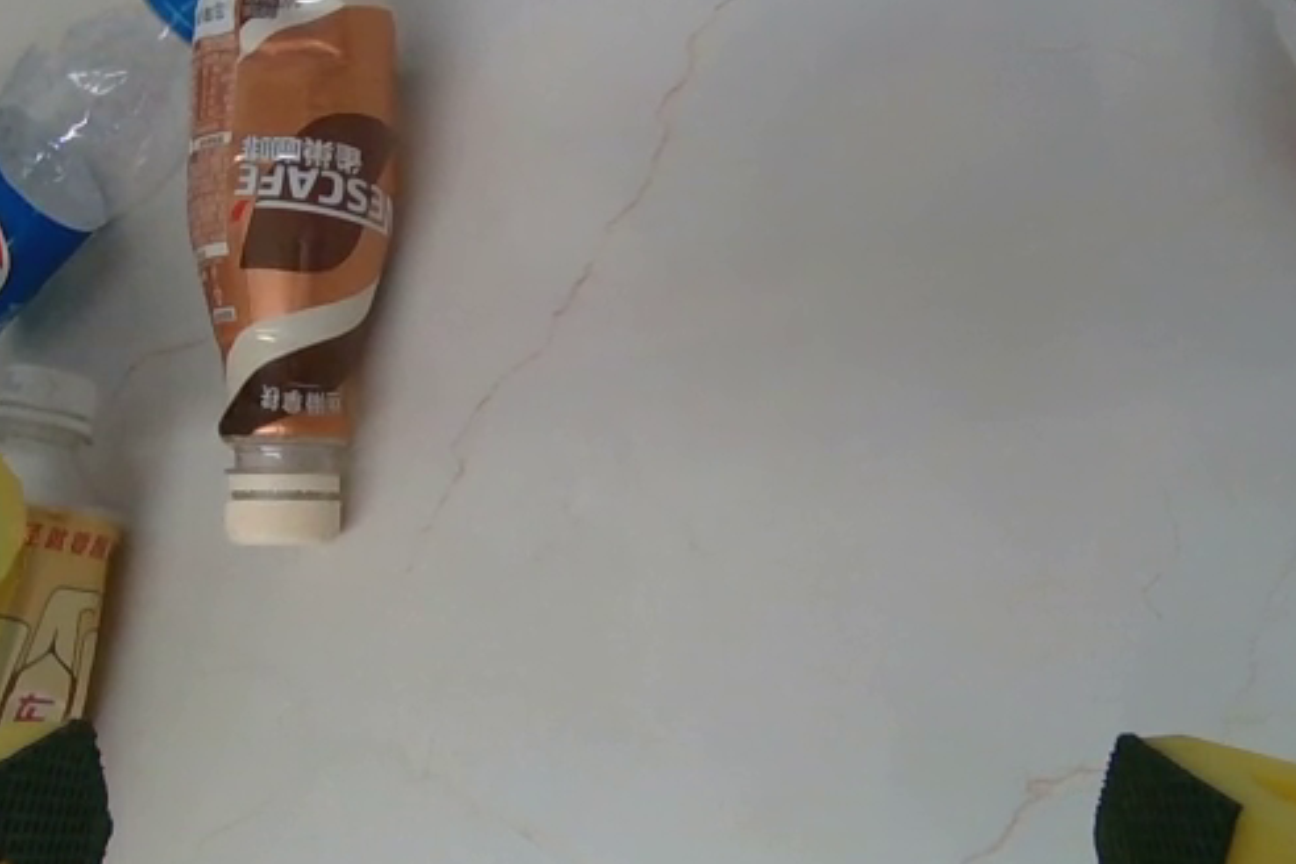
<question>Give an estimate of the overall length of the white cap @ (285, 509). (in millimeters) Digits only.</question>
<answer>31</answer>
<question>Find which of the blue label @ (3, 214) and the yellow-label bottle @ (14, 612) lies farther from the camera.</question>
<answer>blue label</answer>
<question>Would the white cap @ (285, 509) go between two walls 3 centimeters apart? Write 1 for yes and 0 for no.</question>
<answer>1</answer>
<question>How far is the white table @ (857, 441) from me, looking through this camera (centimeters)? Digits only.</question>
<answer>23.8</answer>
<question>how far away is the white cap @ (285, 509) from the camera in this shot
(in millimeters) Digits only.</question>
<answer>285</answer>
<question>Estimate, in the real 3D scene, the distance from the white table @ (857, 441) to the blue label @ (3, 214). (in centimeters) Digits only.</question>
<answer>29.9</answer>
